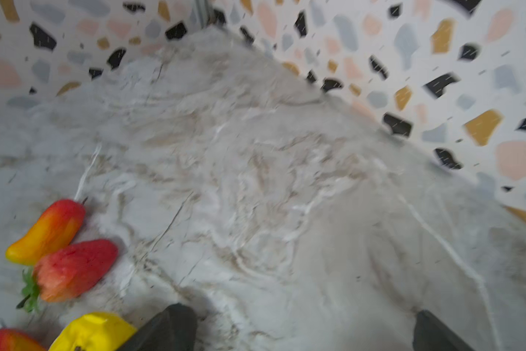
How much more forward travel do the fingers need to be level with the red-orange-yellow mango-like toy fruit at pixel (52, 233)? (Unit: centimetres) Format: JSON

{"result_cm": 17}

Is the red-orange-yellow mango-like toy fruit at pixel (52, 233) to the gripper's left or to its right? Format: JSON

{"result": "left"}

